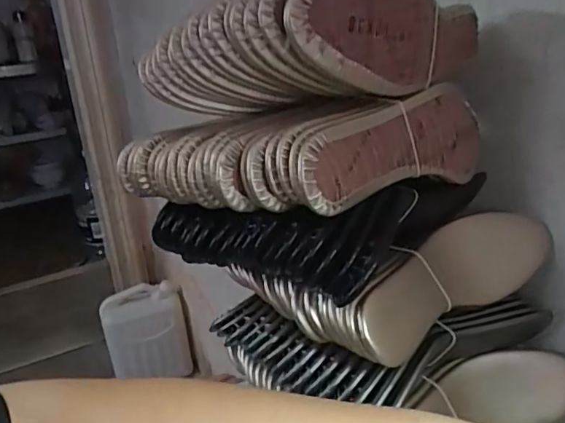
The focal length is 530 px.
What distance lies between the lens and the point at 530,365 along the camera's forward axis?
0.479 metres

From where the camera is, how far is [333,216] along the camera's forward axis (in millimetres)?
341

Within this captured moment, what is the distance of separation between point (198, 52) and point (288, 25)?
0.084 m

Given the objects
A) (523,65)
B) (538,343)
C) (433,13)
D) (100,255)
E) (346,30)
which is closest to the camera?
(346,30)

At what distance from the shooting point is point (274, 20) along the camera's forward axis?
0.324 metres

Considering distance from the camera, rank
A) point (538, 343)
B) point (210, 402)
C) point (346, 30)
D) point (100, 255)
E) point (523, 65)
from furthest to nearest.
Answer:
point (100, 255) > point (538, 343) > point (523, 65) > point (346, 30) > point (210, 402)

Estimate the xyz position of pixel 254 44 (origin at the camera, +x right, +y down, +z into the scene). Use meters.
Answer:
(-0.018, -0.106, 0.340)

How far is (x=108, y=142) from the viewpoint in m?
1.898

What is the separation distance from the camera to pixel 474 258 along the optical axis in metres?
0.510

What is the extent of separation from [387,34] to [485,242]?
24.5 centimetres

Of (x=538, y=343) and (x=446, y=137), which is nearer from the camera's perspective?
(x=446, y=137)

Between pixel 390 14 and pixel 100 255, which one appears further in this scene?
pixel 100 255

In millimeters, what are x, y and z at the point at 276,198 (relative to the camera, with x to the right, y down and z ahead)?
(-4, -9, 350)

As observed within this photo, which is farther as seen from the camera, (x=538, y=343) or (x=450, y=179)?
(x=538, y=343)

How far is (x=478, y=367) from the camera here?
482 millimetres

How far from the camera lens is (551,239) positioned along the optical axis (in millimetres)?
481

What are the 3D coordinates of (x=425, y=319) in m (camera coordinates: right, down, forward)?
(0.113, 0.086, 0.422)

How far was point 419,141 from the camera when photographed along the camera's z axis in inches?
15.01

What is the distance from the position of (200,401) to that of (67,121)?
8.345ft

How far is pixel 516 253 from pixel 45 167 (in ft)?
8.270

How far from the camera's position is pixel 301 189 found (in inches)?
12.76

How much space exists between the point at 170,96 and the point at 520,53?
0.968 ft

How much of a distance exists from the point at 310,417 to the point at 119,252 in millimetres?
2021
